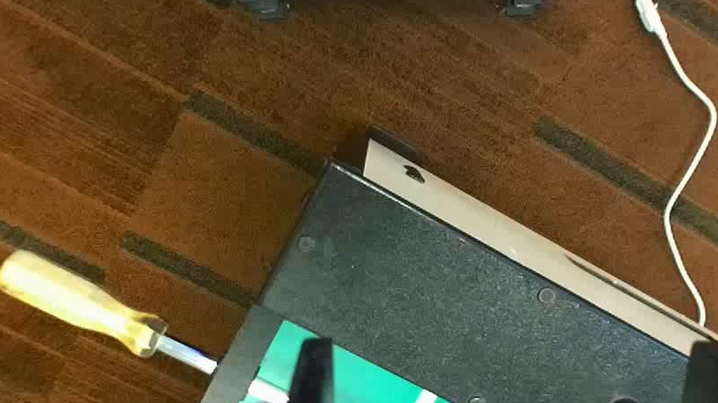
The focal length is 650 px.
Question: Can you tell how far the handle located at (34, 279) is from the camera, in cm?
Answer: 50.2 cm.

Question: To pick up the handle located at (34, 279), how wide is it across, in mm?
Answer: 35 mm.

